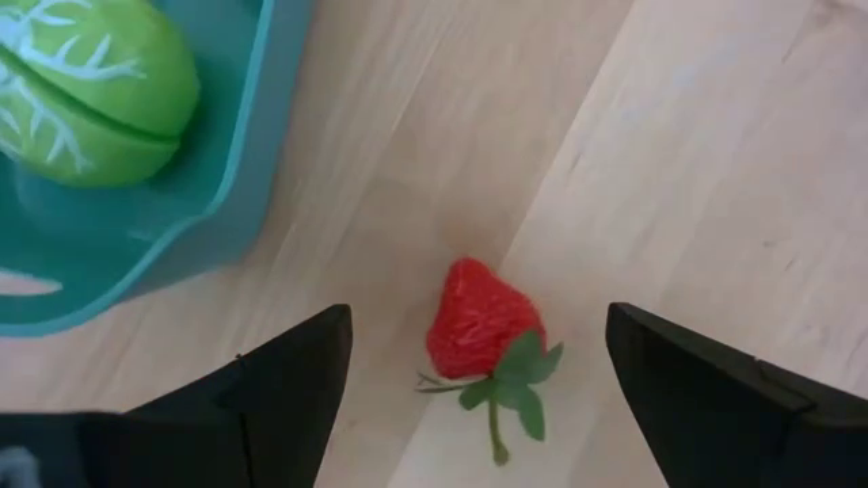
<question>Find the depth of the red toy strawberry near <486, 334>. Measure in inches. Leave out the unit.</question>
<answer>4.2</answer>
